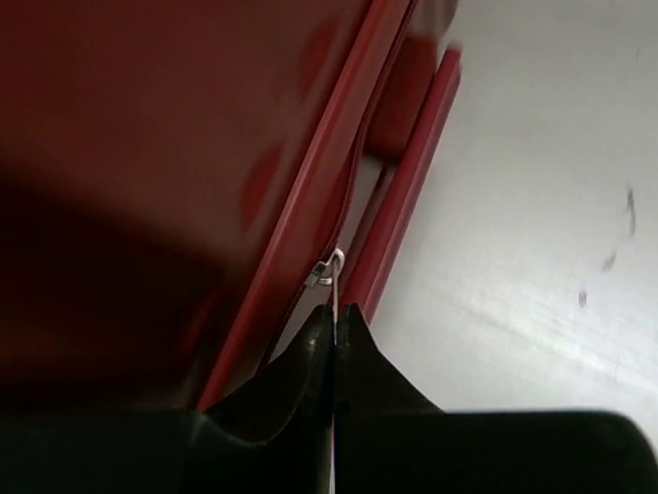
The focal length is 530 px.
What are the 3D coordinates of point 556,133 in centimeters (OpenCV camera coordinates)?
(11.7, -5.8, 26.7)

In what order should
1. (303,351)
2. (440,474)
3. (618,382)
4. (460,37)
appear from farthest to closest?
(460,37)
(618,382)
(303,351)
(440,474)

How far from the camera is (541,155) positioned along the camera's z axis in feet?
0.871

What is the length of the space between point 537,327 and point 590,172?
8.3cm

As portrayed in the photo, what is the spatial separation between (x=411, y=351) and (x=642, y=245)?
4.85 inches

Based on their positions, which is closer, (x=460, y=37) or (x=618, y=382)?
(x=618, y=382)

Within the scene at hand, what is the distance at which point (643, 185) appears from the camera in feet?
0.837

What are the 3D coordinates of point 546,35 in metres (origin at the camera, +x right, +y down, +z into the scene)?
(0.118, -0.115, 0.281)

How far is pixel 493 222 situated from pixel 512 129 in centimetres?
5.1

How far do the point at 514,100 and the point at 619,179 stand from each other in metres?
0.067

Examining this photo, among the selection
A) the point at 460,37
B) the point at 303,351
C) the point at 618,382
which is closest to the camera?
the point at 303,351

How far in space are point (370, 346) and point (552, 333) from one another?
168 millimetres

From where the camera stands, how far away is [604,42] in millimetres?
276

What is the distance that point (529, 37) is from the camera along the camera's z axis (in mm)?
282

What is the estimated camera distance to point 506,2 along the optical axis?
0.948 feet

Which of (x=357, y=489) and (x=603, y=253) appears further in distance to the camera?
(x=603, y=253)

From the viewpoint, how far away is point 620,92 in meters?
0.268

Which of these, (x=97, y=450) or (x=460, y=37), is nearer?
(x=97, y=450)

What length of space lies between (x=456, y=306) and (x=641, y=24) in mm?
184

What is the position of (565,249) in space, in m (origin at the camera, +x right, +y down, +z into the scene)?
(0.115, 0.001, 0.253)

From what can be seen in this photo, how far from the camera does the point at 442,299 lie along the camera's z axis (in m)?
0.255

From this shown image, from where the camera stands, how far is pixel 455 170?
0.884ft

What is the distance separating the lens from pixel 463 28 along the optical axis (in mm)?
288
